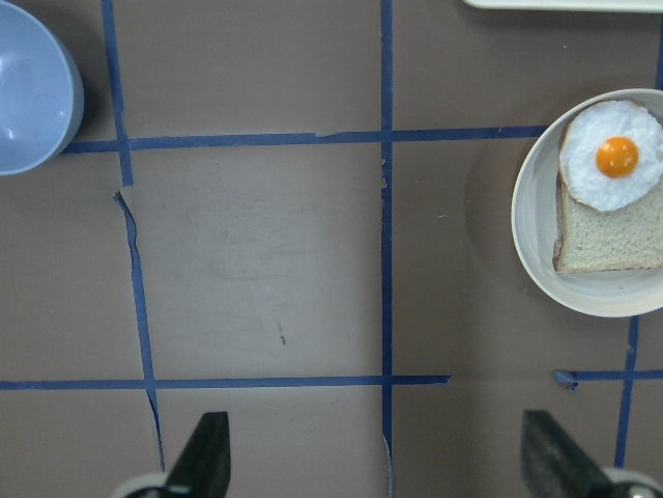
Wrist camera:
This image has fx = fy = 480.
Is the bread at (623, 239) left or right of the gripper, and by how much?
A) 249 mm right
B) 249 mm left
A)
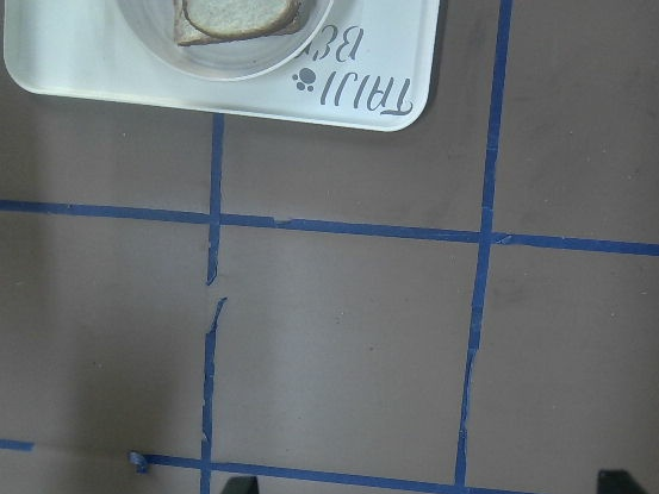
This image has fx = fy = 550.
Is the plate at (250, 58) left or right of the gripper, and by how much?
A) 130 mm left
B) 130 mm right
A)
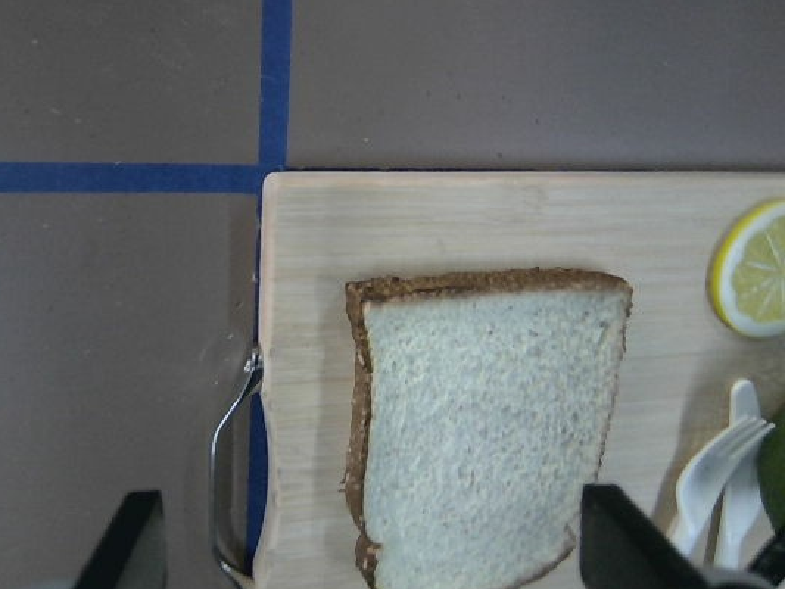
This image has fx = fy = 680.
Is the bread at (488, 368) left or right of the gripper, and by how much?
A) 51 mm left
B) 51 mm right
B)
